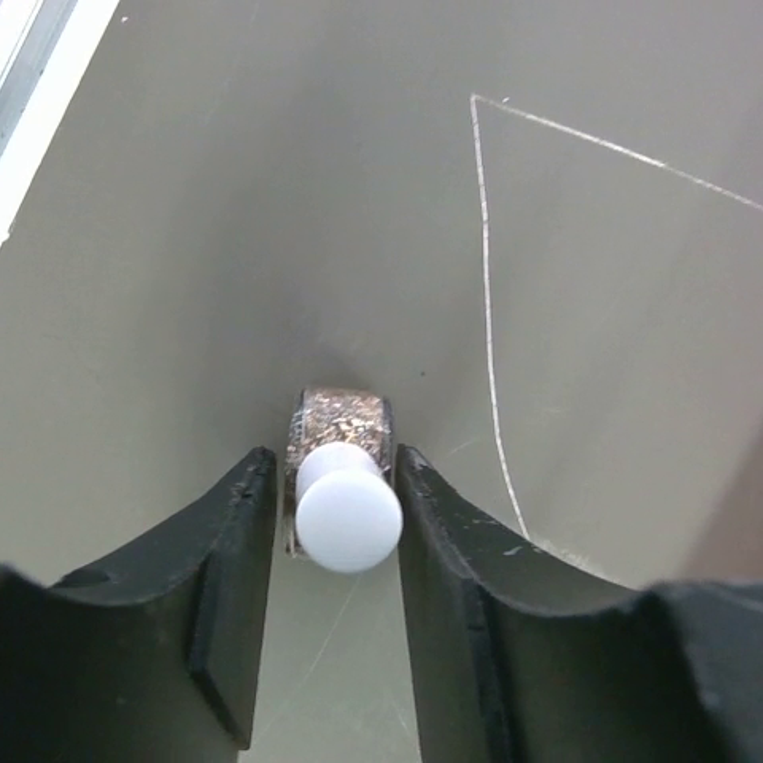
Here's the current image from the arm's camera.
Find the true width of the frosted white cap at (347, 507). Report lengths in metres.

0.016 m

